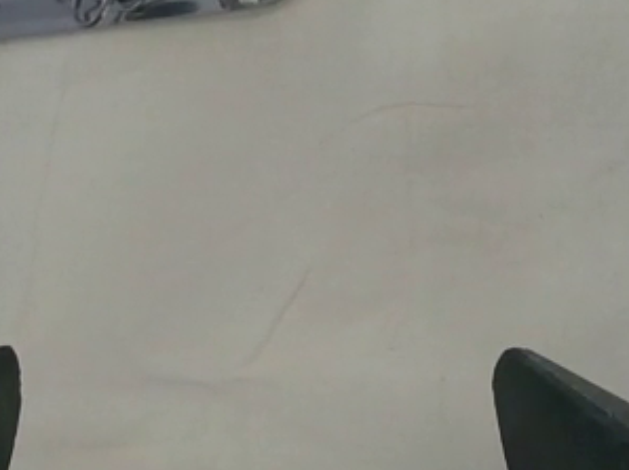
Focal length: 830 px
1. How far into the scene is pixel (296, 74), counting from the camera in cm?
32.4
2. Distance of pixel (317, 431) relative to pixel (43, 312) in cm?
15.5
3. Now find how far pixel (378, 1) is from pixel (446, 24). Report lengths in cm.
2.9
4. Is pixel (43, 312) farther from the camera than pixel (397, 108)? (Y/N)
Y
5. Give me the range from the camera to pixel (294, 275). Report lengths in cm.
32.0
6. Depth reading at pixel (446, 24) in cm?
29.5
7. distance camera pixel (378, 1)
Report lengths in cm.
30.8
